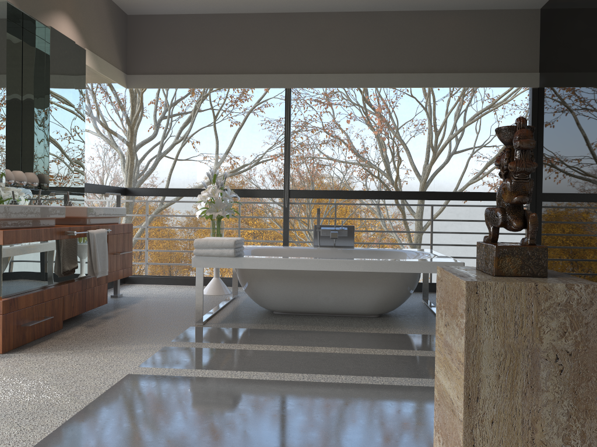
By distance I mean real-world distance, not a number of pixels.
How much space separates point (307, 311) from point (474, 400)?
10.1 feet

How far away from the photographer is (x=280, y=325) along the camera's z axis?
382cm

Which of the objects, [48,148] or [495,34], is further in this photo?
[495,34]

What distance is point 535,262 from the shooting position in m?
1.19

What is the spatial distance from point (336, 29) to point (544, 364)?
5.04 metres

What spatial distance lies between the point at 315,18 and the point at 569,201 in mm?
3151

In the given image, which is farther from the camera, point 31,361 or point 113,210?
point 113,210

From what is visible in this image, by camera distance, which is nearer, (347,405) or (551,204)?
(347,405)

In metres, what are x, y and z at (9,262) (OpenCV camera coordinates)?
(-1.72, 0.27, 3.08)

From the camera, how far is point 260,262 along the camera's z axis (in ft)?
12.3

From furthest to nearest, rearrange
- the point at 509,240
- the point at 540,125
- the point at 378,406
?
the point at 509,240 > the point at 540,125 > the point at 378,406

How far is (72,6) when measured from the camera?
457cm

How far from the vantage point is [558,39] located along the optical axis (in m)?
4.92

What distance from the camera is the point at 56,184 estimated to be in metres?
4.30

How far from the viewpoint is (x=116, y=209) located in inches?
180

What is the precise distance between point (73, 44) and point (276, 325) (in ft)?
9.93

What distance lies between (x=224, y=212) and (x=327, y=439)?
11.1 feet

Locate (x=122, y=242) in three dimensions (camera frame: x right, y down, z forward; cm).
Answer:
(-155, 21, 455)

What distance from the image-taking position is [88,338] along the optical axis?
11.0ft

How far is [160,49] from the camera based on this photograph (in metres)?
5.71

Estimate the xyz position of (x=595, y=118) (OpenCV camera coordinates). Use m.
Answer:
(2.40, -0.81, 4.18)

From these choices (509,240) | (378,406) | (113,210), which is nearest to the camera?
(378,406)

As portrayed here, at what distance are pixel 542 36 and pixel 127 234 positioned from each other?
4570mm
